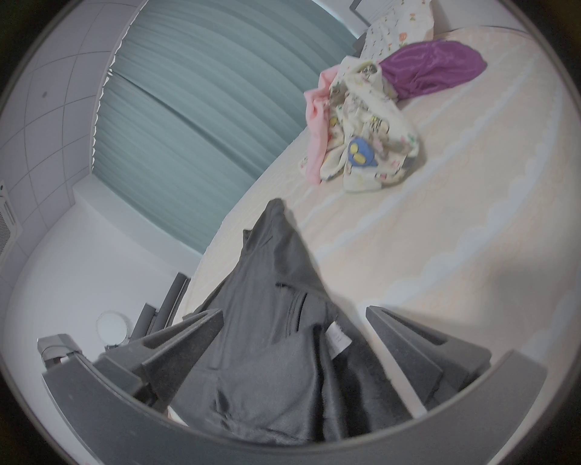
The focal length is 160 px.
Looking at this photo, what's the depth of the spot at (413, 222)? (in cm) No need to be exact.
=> The z-distance from the camera to the spot at (413, 222) is 10 cm.
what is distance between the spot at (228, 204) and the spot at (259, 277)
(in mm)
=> The spot at (228, 204) and the spot at (259, 277) sit about 1852 mm from each other.
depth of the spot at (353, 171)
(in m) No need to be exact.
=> The z-distance from the camera to the spot at (353, 171) is 0.16 m.
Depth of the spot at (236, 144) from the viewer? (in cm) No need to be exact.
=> The spot at (236, 144) sits 139 cm from the camera.
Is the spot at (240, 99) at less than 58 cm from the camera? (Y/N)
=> N.
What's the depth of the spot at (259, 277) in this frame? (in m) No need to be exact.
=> The spot at (259, 277) appears at a camera distance of 0.24 m.
